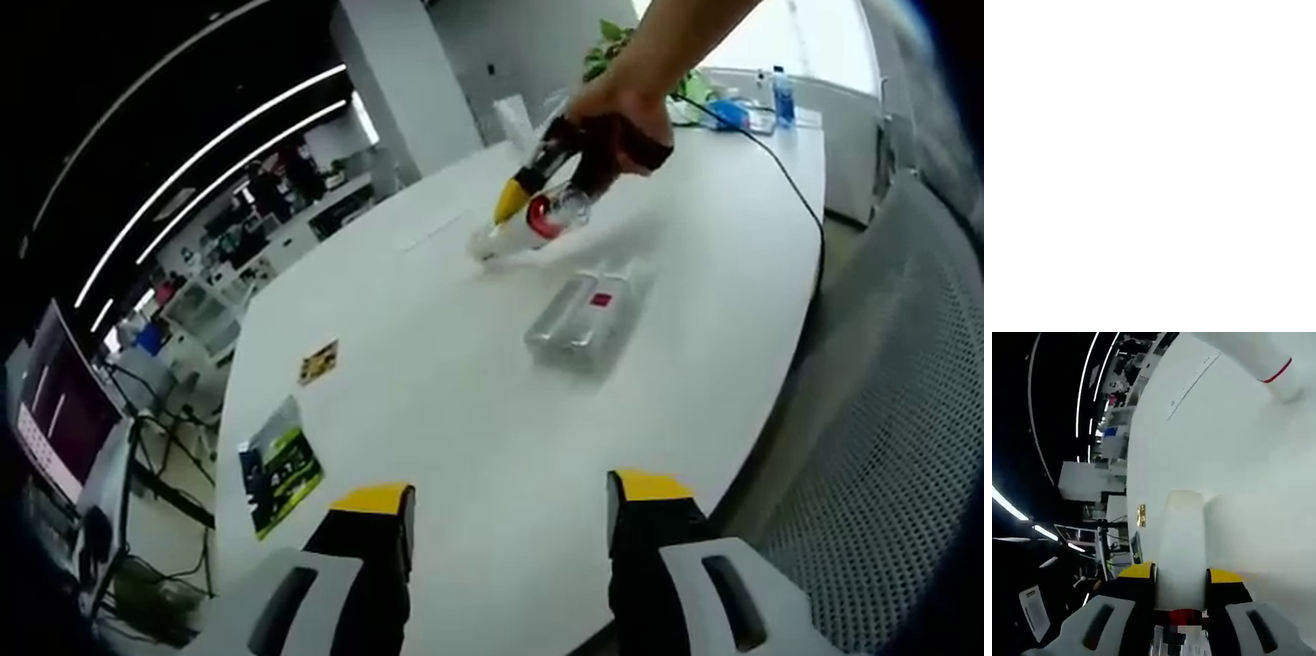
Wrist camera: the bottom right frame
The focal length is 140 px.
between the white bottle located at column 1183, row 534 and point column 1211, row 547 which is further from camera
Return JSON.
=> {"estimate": "point column 1211, row 547"}
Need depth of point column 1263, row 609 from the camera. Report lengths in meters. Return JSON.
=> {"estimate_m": 0.036}
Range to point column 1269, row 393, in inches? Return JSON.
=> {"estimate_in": 3.1}
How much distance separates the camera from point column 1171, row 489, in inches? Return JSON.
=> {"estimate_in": 10.0}
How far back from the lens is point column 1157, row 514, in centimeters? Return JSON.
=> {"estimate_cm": 30.9}
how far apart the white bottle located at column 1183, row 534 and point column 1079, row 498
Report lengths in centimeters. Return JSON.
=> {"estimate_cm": 467.5}
